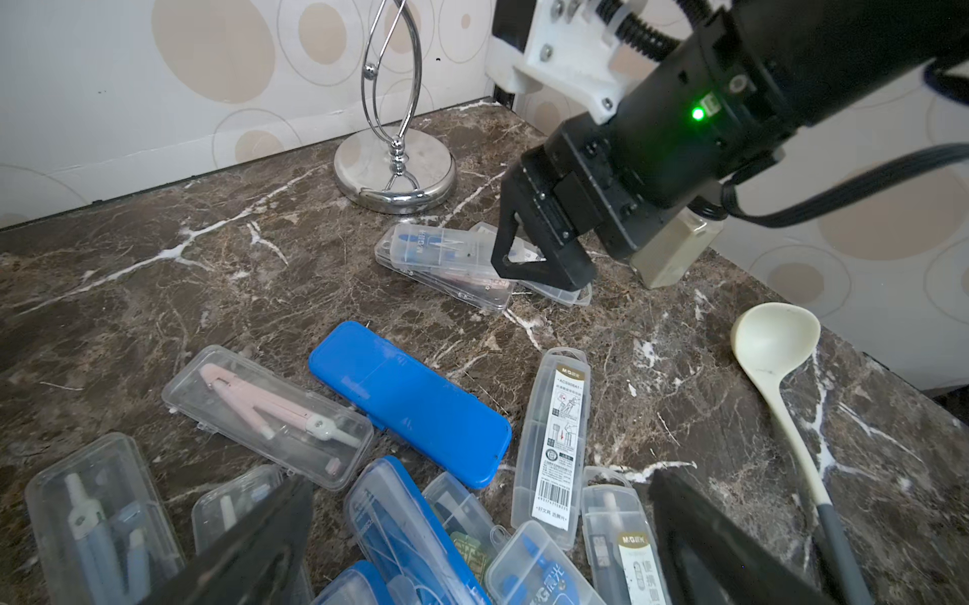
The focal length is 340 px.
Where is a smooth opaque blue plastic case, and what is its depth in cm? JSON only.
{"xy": [409, 404], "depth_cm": 24.3}
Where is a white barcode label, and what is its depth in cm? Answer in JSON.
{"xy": [555, 440], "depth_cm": 24.3}
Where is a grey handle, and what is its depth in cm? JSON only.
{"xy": [841, 553], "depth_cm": 23.4}
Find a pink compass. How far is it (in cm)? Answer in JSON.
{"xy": [281, 406], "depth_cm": 23.3}
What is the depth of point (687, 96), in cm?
13.1
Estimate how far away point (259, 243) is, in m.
0.328
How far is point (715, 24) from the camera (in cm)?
12.4
